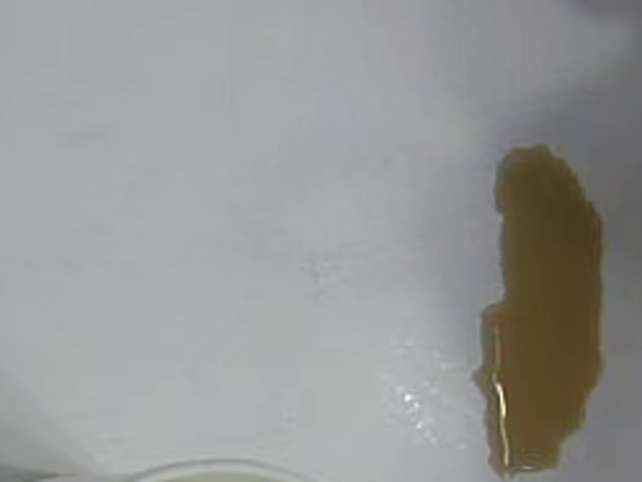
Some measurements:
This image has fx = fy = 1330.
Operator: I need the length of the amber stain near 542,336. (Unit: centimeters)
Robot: From one end to the other, the amber stain near 542,336 is roughly 7 cm.
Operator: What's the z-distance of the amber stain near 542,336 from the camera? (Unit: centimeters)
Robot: The amber stain near 542,336 appears at a camera distance of 31 cm.
